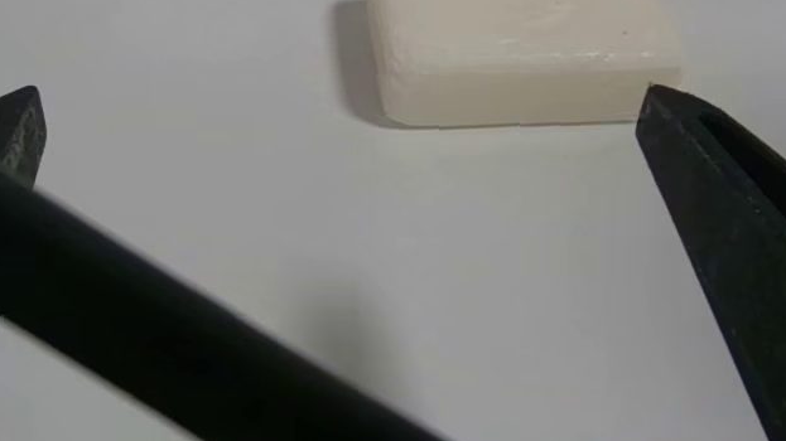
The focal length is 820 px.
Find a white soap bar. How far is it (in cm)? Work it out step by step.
Location: (521, 34)
Opposite edges: (372, 37), (675, 37)
Apparent size = 675 - 372 = 303 px
True size ≈ 8.7 cm
Distance = focal length · true size / apparent size = 820 · 8.7 / 303 = 23.5 cm
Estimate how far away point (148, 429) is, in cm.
17.9
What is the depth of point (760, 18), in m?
0.280
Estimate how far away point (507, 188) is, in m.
0.227
